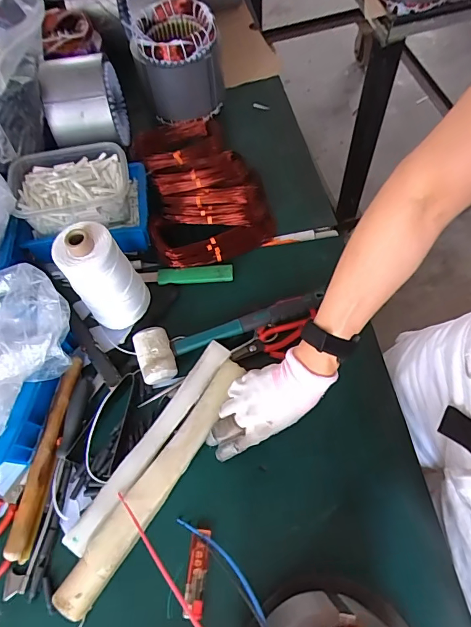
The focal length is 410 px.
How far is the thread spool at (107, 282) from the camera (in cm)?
54.6
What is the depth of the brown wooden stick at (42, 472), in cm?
52.9
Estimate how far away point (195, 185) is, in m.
0.67
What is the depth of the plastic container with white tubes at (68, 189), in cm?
62.0
